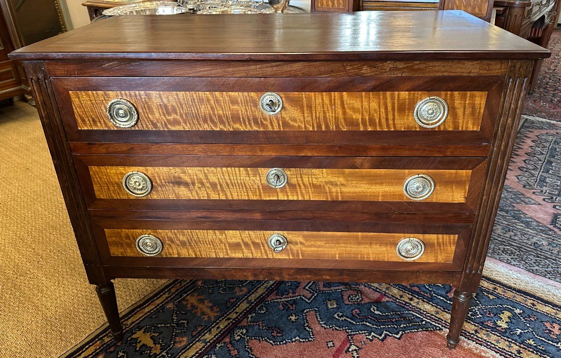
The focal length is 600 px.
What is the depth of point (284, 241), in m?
1.519
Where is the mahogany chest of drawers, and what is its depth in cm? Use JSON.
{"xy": [282, 144], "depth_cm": 140.5}
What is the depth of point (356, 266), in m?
1.545
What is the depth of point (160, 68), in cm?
133.7
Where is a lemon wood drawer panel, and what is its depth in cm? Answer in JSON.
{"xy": [275, 106], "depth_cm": 136.5}
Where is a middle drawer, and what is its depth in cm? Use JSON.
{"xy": [278, 182], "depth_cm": 144.9}
